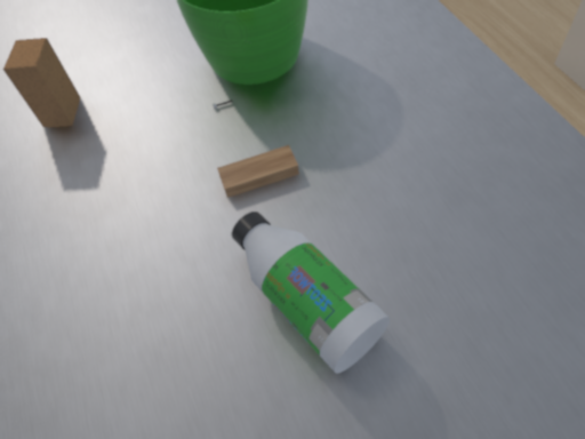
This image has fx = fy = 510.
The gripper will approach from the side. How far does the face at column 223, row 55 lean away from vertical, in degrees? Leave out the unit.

11

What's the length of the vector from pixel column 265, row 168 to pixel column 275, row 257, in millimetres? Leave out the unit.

121

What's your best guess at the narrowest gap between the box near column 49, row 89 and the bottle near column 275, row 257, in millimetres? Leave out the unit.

242

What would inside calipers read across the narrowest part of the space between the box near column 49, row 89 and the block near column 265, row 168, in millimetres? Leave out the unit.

178

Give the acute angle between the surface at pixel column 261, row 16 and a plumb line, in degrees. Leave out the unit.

3

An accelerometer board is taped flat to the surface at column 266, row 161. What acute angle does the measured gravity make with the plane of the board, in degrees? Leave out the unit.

90

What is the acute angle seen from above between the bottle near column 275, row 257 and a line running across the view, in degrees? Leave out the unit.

50

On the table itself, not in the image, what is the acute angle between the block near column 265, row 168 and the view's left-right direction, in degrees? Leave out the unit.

19

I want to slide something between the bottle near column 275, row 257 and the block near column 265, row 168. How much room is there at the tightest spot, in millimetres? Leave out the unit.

49

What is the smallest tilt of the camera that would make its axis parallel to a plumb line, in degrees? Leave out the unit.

34

